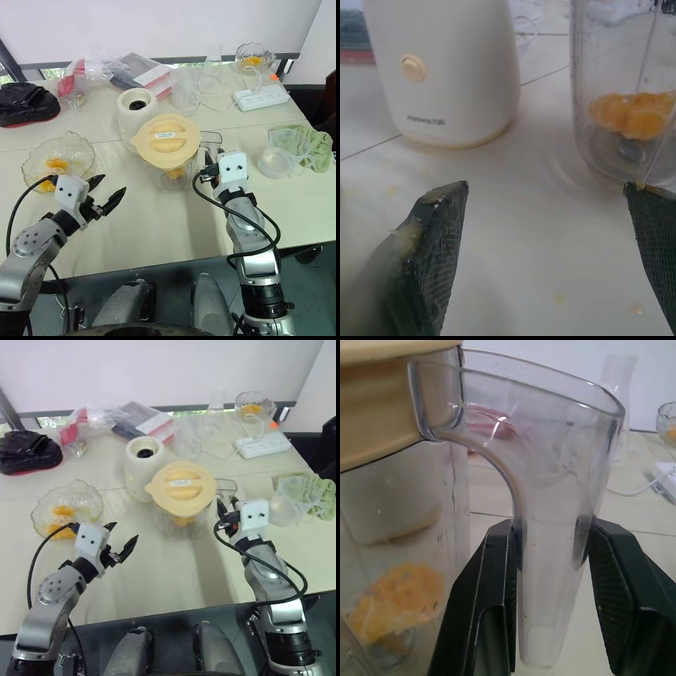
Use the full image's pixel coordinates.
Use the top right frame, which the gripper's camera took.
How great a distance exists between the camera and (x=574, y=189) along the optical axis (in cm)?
22.3

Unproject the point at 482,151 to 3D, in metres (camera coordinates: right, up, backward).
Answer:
(-0.024, 0.016, -0.266)

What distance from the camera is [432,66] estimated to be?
216mm

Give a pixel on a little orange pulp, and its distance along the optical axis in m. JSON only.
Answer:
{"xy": [408, 234], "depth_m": 0.064}

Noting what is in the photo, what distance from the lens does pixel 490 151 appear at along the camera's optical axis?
0.265m

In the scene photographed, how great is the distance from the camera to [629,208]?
9.8cm

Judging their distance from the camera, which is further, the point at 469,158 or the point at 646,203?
the point at 469,158

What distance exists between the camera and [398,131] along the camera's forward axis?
29.7 centimetres

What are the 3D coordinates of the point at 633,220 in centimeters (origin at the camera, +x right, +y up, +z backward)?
(4.4, -1.8, -9.4)

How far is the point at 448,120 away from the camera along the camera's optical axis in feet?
0.798

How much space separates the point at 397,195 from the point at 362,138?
0.327 feet

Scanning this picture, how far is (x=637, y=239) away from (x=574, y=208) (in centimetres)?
11.6

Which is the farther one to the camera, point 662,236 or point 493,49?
point 493,49

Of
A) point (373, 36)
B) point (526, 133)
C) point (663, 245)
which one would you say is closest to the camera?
point (663, 245)

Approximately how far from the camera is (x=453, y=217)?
0.279 feet

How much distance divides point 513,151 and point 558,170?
0.159 ft

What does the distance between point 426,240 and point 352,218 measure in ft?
0.611

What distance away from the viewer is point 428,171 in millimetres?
251
